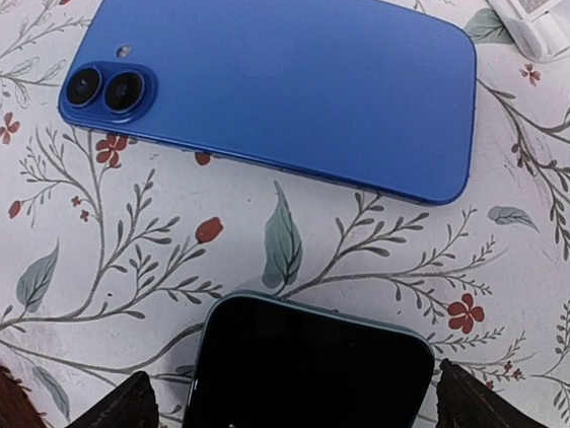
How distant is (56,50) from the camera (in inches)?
4.47

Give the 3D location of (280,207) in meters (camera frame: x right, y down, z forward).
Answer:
(-0.001, -0.002, 0.107)

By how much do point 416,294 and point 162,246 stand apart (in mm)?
83

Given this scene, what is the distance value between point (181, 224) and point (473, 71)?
0.114m

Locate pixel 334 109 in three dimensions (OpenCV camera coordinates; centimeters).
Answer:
(1.5, -3.3, 10.3)

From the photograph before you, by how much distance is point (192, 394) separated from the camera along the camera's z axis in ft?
0.309

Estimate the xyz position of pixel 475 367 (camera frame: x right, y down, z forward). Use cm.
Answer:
(6.7, 5.5, 10.2)

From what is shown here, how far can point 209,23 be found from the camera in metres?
0.106

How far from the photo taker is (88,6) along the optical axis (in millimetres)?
115

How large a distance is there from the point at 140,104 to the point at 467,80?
11.1cm

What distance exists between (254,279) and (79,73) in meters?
0.094

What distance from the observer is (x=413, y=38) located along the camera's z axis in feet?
0.345

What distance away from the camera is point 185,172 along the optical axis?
10.9cm

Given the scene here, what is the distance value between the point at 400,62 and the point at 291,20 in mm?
40

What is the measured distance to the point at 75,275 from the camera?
10.6 cm

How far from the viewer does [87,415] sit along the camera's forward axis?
6.5 cm

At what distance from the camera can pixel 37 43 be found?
0.114m

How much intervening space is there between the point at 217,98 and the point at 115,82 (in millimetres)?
36
